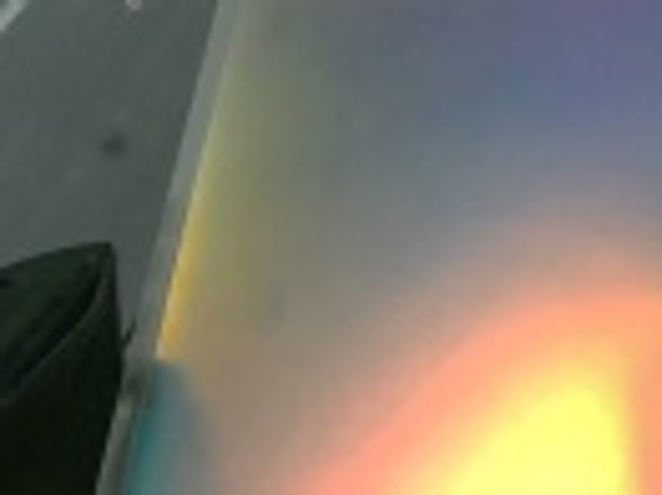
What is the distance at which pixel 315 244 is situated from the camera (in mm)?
95

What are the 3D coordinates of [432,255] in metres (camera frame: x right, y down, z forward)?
(0.009, 0.001, 0.093)

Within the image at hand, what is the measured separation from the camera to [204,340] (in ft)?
0.30

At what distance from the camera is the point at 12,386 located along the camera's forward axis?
0.07 metres

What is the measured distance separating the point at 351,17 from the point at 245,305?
0.114 feet

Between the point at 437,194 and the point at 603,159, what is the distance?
0.59 inches

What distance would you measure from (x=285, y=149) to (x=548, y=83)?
2.5 centimetres

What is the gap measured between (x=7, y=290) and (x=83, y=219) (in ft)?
0.85

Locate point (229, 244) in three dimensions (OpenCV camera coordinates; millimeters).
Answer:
(-9, 0, 97)

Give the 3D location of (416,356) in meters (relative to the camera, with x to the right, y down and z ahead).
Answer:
(0.007, 0.009, 0.089)

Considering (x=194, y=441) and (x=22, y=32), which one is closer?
(x=194, y=441)

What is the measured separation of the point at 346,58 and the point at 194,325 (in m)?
0.03

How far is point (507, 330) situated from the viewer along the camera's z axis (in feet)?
0.29

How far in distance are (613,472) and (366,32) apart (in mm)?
50

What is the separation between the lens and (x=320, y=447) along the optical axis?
0.282 feet

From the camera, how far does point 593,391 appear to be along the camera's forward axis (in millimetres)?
85

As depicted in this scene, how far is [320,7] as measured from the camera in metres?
0.11

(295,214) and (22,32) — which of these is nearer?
(295,214)

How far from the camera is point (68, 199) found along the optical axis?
1.136 ft

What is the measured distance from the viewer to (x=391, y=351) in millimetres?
89
